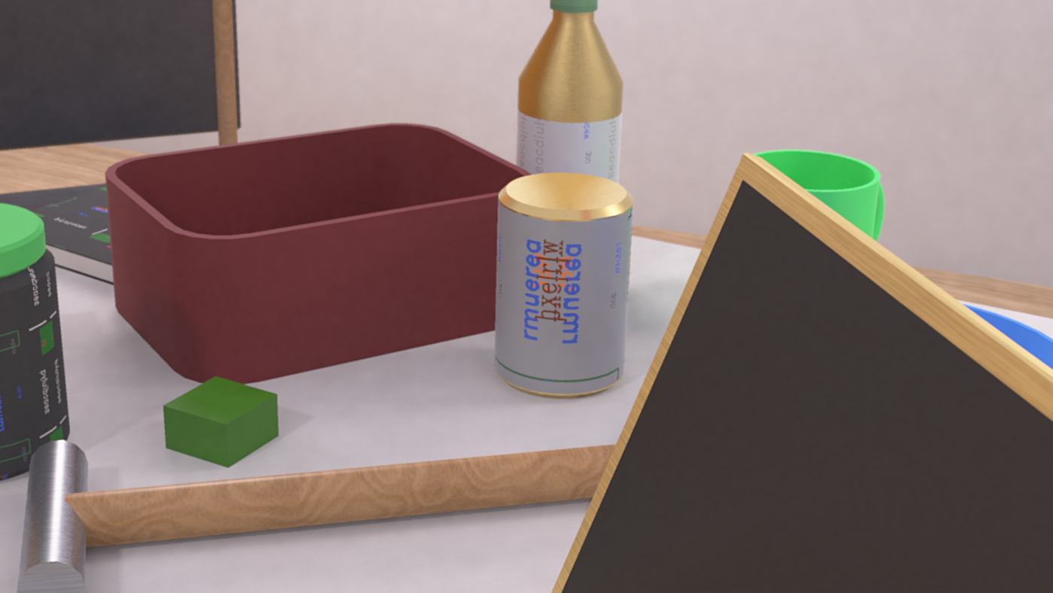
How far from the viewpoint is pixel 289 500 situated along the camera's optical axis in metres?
0.70

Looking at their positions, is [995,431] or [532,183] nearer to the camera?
[995,431]

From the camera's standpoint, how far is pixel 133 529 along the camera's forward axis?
68.6 cm

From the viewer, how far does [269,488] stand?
2.305ft

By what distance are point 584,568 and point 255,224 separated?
471 mm

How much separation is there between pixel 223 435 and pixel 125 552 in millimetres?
89

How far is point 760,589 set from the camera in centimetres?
49.8

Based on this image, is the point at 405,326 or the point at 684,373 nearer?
the point at 684,373

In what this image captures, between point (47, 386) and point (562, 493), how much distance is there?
0.26 meters

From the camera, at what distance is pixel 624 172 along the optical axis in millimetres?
3509

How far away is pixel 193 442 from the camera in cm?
77.5

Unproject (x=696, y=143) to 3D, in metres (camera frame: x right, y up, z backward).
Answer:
(0.378, 0.340, -3.424)

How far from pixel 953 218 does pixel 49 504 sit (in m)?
2.84

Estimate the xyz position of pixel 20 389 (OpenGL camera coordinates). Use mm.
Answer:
(-241, -44, -736)

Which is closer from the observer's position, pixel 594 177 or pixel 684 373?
pixel 684 373

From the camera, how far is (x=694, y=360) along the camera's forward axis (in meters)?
0.58

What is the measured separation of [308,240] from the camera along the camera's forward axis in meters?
0.85
